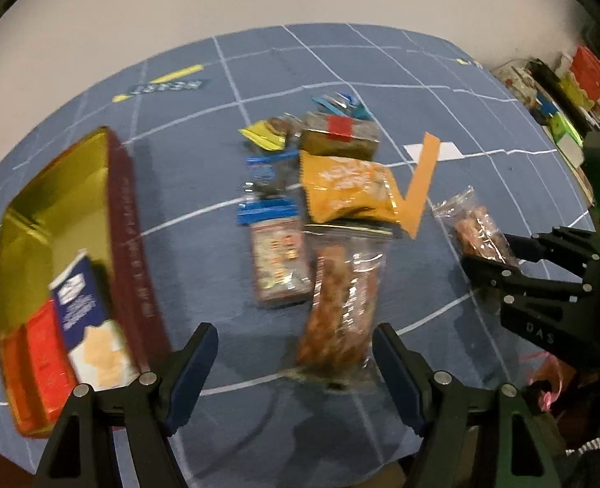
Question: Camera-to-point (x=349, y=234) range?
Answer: It's roughly 16.2cm from the lens.

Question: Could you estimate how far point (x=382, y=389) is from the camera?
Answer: 14.0cm, roughly.

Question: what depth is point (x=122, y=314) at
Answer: Roughly 10.7cm from the viewpoint.

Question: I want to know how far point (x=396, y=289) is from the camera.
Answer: Estimated at 16.6cm.

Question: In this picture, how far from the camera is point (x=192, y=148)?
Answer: About 21.0cm.

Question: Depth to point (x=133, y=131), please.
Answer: Maybe 22.3cm.

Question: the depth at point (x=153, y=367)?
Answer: Approximately 10.7cm.

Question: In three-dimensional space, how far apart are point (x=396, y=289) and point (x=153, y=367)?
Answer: Around 16.1cm.

